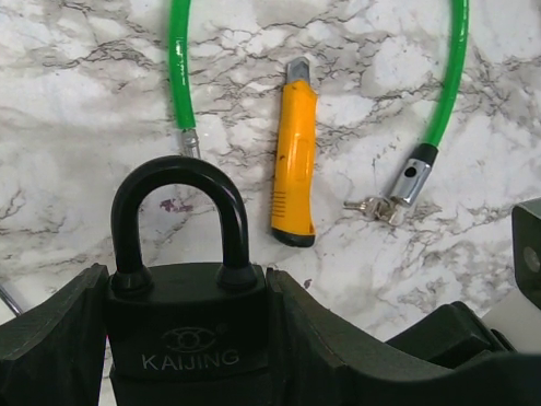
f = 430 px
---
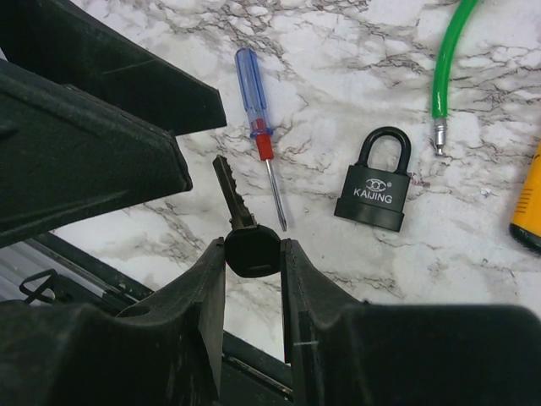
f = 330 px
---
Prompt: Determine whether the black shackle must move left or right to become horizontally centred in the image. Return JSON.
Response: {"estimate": "left"}

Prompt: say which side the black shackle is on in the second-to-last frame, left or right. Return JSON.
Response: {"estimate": "left"}

